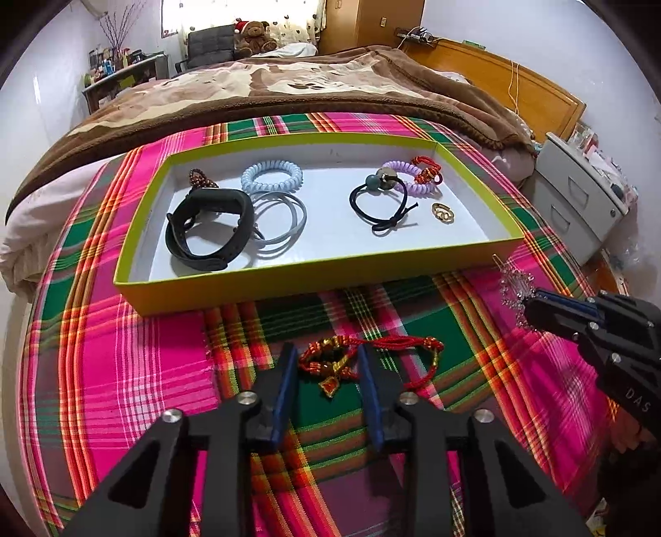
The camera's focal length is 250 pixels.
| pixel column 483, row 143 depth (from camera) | 53.6 centimeters |
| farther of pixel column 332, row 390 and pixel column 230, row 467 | pixel column 332, row 390 |
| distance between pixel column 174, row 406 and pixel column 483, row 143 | 81.9 centimeters |
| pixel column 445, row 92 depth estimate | 75.4 centimeters |
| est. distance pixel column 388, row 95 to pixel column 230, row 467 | 89.9 centimeters |
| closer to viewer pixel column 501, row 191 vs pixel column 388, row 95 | pixel column 501, row 191 |
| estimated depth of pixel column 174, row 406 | 10.1 centimeters |
